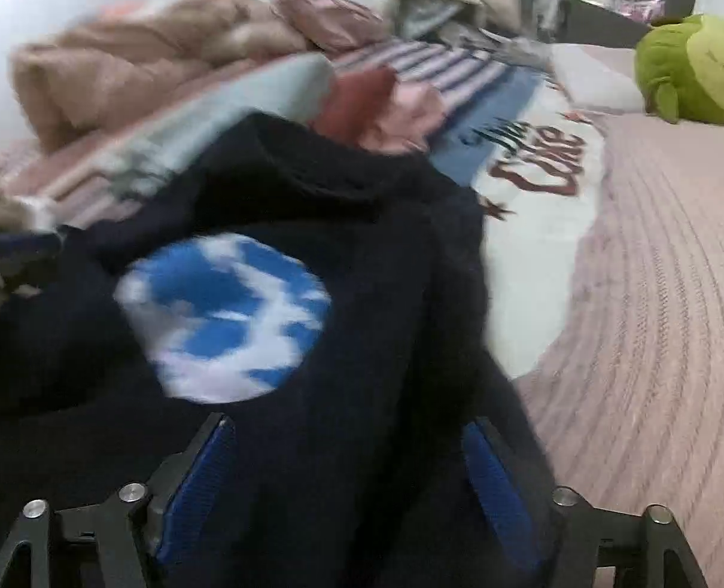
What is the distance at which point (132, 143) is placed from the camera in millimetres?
366

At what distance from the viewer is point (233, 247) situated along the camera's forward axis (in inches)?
8.97

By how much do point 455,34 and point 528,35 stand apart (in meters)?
0.39

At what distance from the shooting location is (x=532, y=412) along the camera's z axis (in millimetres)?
155

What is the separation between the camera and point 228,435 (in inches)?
3.92

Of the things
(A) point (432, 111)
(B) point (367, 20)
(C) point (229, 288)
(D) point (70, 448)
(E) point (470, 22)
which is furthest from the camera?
(E) point (470, 22)

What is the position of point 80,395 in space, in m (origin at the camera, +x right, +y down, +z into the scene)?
(-0.162, 0.055, 0.161)

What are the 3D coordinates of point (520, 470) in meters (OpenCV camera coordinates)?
(0.039, 0.042, 0.077)

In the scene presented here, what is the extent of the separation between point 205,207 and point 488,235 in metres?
0.21

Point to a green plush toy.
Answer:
(708, 69)

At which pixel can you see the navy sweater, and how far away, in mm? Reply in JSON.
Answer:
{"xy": [295, 487], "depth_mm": 121}

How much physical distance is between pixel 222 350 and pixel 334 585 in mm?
142

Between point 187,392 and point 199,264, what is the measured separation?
0.270 ft

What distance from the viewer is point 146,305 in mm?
197

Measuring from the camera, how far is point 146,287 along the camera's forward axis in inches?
7.84

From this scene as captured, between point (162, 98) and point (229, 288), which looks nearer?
point (229, 288)

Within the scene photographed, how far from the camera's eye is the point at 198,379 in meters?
0.18

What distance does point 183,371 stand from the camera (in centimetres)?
18.7

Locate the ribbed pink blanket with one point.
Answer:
(684, 338)

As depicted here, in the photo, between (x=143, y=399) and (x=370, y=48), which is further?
(x=370, y=48)
